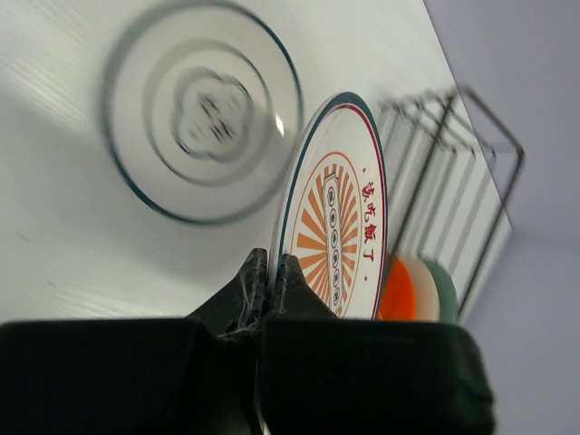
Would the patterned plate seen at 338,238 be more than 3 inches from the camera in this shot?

Yes

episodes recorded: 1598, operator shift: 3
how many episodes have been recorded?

1598 episodes

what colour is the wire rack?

the rack is dark, pretty much black.

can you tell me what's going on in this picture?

a black gripper is holding a white plate with an orange sunburst design and red characters, with a clear round dish on the pale surface to one side and a dark wire rack holding a few colourful items on the other.

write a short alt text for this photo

a black gripper holding a decorated plate between a clear dish and a wire rack.

